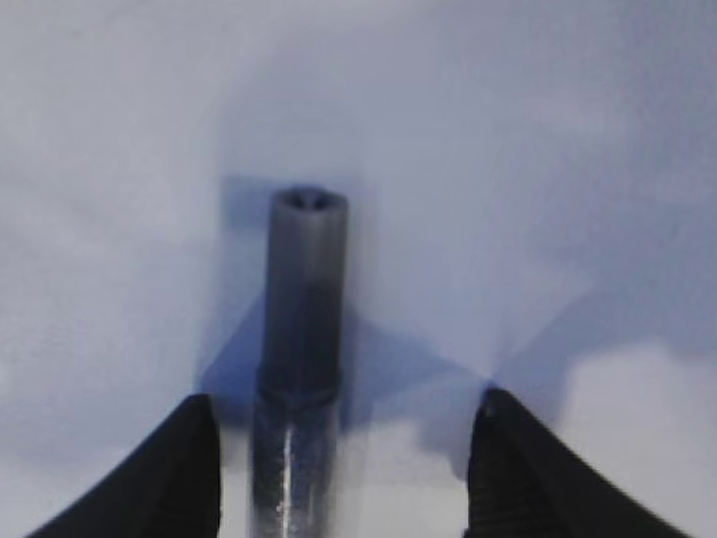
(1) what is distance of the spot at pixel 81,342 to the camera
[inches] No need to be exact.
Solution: 5
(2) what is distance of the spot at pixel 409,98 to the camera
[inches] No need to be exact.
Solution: 4
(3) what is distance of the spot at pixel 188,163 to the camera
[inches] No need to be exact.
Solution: 4
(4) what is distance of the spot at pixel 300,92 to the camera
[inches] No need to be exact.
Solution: 4
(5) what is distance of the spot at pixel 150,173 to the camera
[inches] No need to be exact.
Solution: 4
